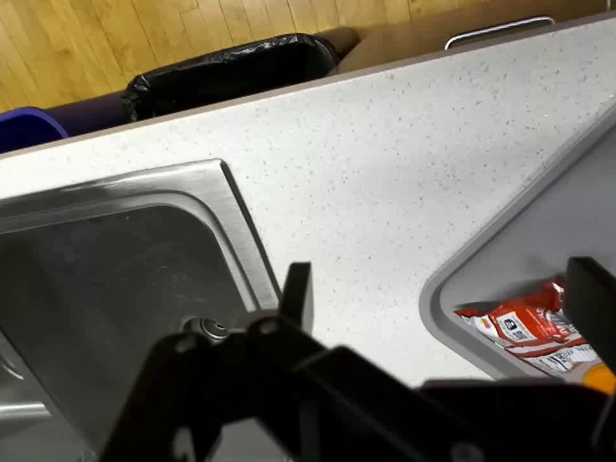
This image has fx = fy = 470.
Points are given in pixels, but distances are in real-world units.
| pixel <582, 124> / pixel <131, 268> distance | 47.9 cm |
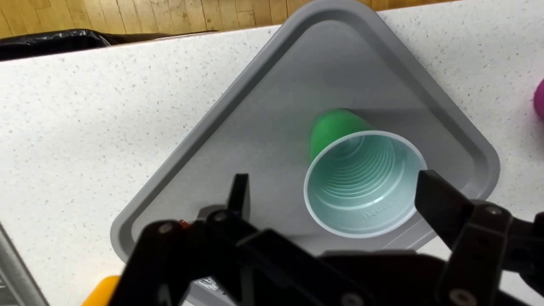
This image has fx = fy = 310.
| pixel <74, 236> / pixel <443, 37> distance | 50.1 cm |
